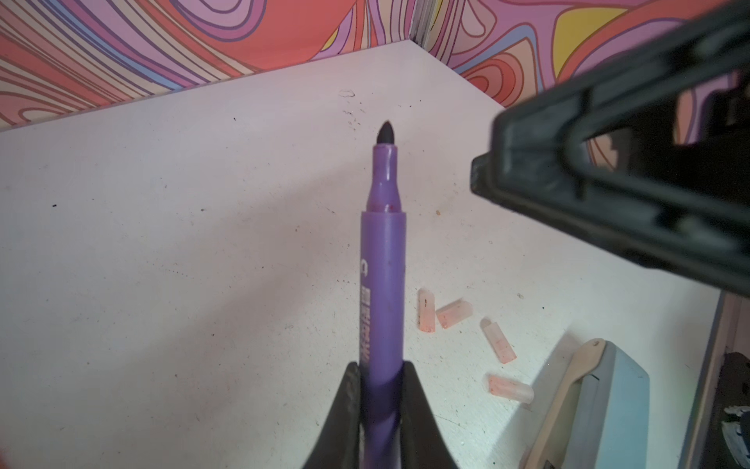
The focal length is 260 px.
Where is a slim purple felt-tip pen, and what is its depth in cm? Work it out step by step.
Position in the image: (384, 219)
Edges: (360, 295), (404, 295)
Span in pixels = 404 - 360 = 44 px
Physical span ≈ 1.4 cm
Distance from the camera = focal length * physical span / span in pixels = 260 * 1.4 / 44 = 8.3 cm
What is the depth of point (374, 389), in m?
0.081
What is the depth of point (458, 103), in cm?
51.6
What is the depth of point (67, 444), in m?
0.186
